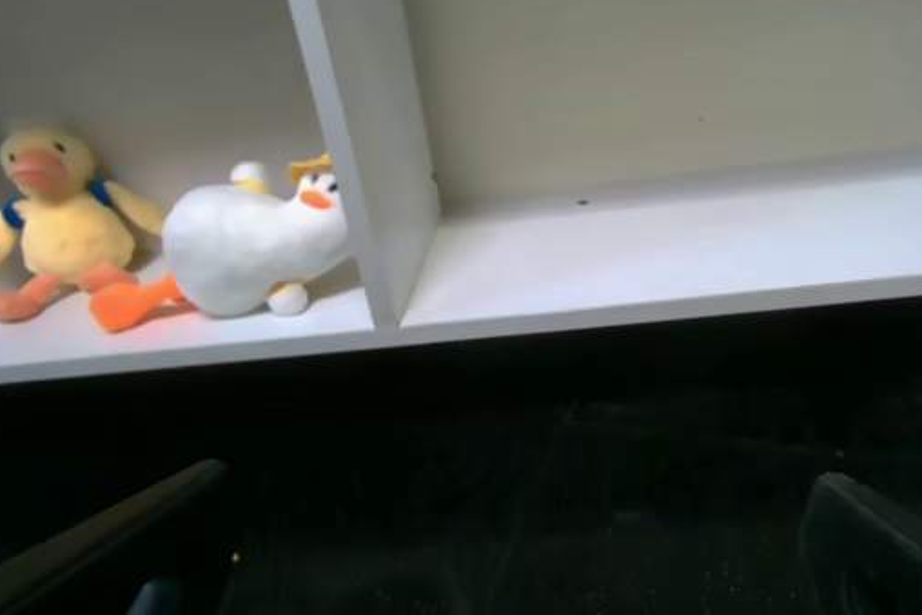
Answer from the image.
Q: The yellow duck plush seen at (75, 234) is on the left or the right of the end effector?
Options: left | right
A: left
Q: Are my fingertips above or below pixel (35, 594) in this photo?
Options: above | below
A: above
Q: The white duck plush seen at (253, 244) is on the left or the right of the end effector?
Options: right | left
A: left
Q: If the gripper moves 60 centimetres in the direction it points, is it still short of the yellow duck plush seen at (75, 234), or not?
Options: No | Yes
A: No
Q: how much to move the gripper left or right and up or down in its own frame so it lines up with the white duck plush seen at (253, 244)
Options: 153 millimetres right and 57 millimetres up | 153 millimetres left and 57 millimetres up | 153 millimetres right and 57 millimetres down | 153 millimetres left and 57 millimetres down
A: 153 millimetres left and 57 millimetres down
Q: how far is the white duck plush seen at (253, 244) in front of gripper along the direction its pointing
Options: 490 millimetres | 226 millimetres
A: 226 millimetres
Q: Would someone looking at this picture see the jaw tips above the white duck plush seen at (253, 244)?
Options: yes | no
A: no
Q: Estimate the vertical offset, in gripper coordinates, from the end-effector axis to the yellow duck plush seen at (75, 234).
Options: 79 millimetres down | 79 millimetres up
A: 79 millimetres down
